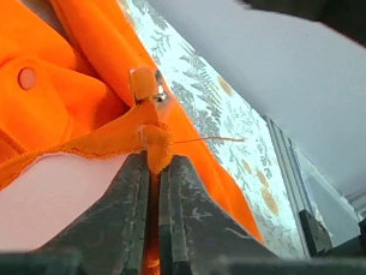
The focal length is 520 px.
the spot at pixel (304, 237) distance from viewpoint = 73.1 centimetres
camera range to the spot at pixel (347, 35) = 21.0 centimetres
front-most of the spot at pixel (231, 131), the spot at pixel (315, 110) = the spot at pixel (231, 131)
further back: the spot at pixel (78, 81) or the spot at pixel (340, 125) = the spot at pixel (340, 125)
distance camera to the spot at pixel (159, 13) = 78.0 centimetres
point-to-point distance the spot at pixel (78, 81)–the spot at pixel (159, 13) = 40.8 centimetres
